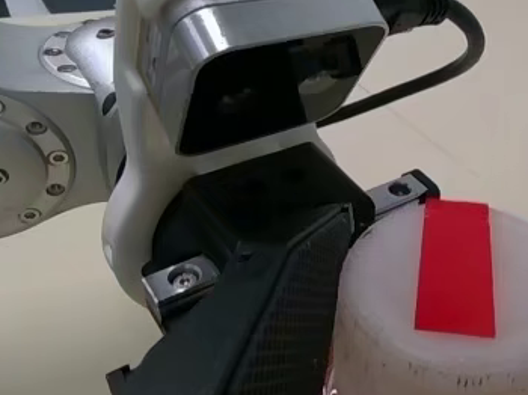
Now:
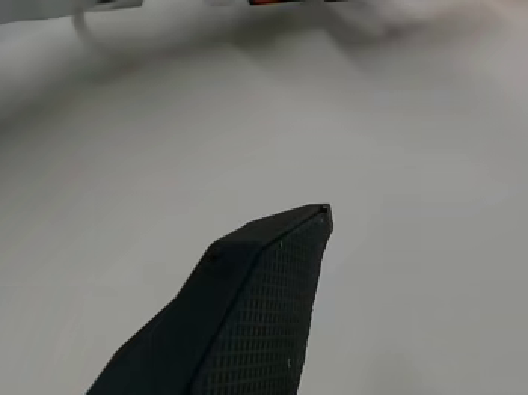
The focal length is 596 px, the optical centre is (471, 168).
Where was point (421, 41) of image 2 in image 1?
hidden
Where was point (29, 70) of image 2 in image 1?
out of view
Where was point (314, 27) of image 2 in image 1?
hidden
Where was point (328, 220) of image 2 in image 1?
on the gripper
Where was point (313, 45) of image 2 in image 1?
hidden
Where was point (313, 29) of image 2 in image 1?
hidden
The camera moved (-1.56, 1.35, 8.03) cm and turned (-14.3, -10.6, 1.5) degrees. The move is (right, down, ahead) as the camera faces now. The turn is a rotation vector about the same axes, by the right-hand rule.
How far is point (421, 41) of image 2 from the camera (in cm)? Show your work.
Match in image 1: hidden, so can't triangulate
Estimated depth ≈ 28.9 cm
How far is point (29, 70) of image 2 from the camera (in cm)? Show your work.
Match in image 1: out of view, so can't triangulate
Estimated depth ≈ 26.5 cm
